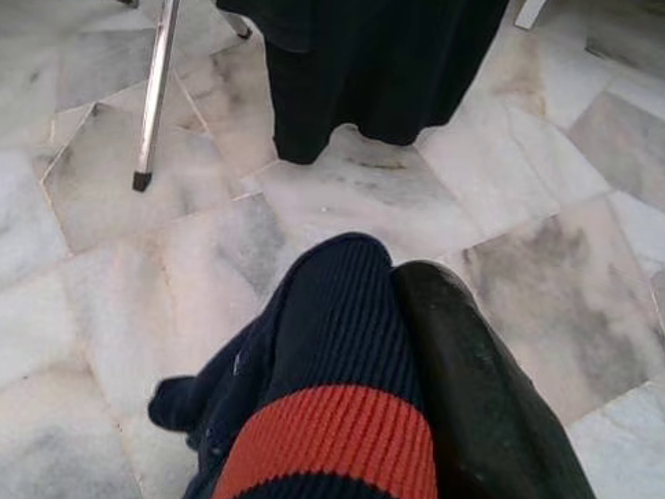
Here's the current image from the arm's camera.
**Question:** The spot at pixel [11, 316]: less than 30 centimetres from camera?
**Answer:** no

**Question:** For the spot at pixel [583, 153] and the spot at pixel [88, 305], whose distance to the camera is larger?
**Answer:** spot at pixel [583, 153]

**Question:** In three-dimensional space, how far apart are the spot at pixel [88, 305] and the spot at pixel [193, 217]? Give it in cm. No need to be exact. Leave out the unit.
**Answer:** 22

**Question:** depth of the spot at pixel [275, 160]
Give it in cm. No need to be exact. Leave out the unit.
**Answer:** 100

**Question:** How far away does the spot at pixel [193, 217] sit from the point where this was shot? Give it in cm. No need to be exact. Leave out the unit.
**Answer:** 91

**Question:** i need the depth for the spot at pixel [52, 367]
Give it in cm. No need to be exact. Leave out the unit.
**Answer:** 76

